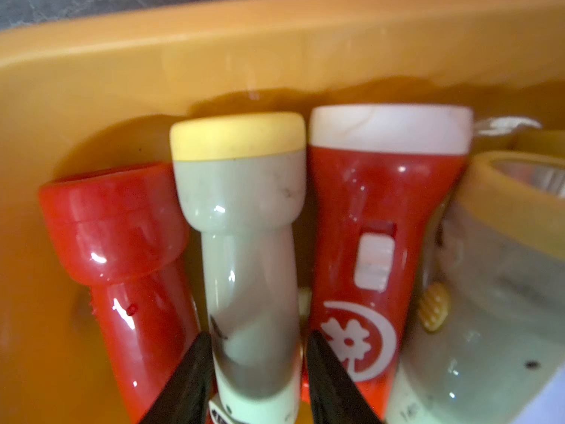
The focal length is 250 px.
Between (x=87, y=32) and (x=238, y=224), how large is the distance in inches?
2.11

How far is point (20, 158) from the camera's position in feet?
0.212

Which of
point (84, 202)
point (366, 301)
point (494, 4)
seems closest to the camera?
point (494, 4)

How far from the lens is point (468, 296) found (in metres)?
0.078

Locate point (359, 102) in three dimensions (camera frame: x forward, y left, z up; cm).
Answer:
(8.1, -2.3, 3.2)

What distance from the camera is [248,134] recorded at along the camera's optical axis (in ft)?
0.228

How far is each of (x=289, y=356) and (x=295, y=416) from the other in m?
0.031

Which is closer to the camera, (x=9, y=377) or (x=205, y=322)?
(x=9, y=377)

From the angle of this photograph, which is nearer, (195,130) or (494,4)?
(494,4)

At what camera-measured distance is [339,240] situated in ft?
0.278

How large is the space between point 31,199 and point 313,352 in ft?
0.342

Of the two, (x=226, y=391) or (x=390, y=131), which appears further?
(x=226, y=391)

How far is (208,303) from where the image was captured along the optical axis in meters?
0.090

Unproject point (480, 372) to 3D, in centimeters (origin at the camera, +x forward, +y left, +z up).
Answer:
(8.2, -5.8, -4.4)

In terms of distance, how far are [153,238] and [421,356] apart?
0.325 ft

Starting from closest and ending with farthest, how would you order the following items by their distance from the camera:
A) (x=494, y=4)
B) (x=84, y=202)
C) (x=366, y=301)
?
1. (x=494, y=4)
2. (x=84, y=202)
3. (x=366, y=301)

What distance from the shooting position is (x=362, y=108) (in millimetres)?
70

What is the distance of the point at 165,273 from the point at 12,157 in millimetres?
54

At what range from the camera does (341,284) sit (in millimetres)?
89

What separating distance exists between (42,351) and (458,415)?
142 mm

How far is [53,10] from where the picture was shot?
0.313ft

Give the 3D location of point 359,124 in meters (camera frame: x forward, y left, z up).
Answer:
(0.071, -0.021, 0.022)

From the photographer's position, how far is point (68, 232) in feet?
0.232
